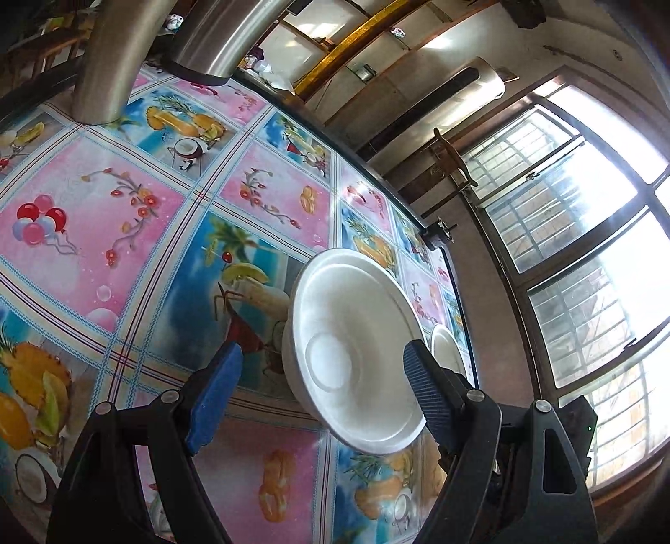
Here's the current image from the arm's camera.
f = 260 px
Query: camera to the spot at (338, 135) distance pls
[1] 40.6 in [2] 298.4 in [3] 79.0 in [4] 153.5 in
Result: [3]
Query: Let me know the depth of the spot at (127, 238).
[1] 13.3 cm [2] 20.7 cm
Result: [1]
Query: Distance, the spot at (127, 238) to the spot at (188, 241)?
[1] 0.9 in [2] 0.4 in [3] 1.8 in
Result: [3]
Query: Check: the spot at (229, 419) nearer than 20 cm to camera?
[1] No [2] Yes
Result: [2]
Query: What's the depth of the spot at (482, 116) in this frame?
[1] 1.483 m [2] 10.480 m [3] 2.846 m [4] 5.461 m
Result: [1]
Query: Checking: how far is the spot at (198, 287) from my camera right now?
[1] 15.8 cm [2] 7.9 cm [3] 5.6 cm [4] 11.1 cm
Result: [1]
